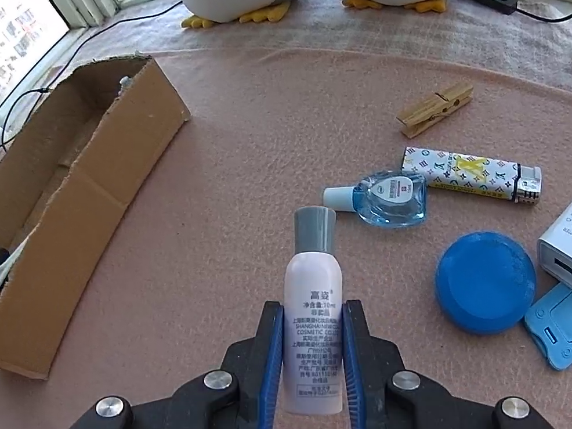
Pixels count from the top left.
Suppose this picture is shown in a mirrored, selfie-style preview. Does the blue round lid appear on the left or right side of the grey cap at (314, 223)? Answer in JSON. Answer: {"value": "left"}
If the image is turned a quarter turn counterclockwise, does the grey cap at (314, 223) end up lower or higher than the wooden clothespin? Answer in JSON. Answer: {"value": "lower"}
If someone wrote a minus sign in front of their answer for the length of the blue round lid minus the length of the grey cap at (314, 223), did they err? Answer in JSON. Answer: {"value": "yes"}
Would the grey cap at (314, 223) take up more of the picture if it were relocated to the wooden clothespin's position? Answer in JSON. Answer: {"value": "no"}
Want the blue round lid farther from the image centre? Push it from which side, left or right? Answer in JSON. Answer: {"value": "left"}
Which would leave more of the scene visible when the robot holds it up to its camera, the grey cap at (314, 223) or the blue round lid? Answer in JSON. Answer: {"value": "the grey cap"}
